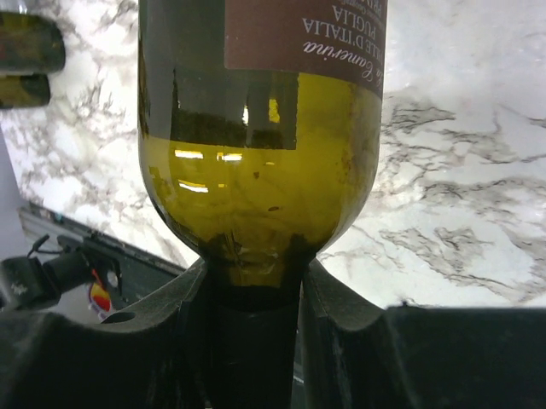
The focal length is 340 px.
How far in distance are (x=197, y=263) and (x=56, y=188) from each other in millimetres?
606

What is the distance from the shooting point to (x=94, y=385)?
47 mm

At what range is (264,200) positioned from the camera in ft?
0.258

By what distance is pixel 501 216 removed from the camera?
216mm

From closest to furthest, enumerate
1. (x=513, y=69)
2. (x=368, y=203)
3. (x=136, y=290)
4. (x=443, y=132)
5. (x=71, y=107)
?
1. (x=513, y=69)
2. (x=443, y=132)
3. (x=368, y=203)
4. (x=71, y=107)
5. (x=136, y=290)

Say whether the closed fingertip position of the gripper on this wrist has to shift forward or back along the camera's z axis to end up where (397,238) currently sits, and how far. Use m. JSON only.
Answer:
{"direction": "forward", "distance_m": 0.111}

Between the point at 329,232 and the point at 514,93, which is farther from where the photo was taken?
the point at 514,93

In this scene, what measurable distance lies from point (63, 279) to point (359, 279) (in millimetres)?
498

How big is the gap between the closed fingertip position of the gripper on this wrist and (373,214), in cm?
14.4

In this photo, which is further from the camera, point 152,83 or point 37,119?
point 37,119

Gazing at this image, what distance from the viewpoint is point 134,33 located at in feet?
1.185

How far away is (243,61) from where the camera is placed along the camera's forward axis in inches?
2.85

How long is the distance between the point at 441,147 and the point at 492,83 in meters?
0.047

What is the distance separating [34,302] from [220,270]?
0.539m

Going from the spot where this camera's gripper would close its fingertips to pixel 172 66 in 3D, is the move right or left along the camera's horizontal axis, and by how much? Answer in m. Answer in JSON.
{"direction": "left", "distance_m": 0.018}

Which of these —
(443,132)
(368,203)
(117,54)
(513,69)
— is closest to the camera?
(513,69)

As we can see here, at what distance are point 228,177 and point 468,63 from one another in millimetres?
196

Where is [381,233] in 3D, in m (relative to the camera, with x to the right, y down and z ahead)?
(0.085, 0.022, 0.267)

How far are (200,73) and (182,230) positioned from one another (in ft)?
0.134

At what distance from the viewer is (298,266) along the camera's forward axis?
97 mm

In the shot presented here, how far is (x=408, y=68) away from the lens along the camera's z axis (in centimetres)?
22.0

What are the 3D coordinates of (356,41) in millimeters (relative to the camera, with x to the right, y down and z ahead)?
(20, -40, 81)

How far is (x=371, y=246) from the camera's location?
0.903 feet

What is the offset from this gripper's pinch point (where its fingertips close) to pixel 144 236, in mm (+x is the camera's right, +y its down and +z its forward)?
(-180, 22, 324)

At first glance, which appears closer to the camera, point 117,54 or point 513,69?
point 513,69

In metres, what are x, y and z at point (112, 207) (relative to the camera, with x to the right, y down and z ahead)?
(-0.246, 0.001, 0.501)

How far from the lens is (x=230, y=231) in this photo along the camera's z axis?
0.084m
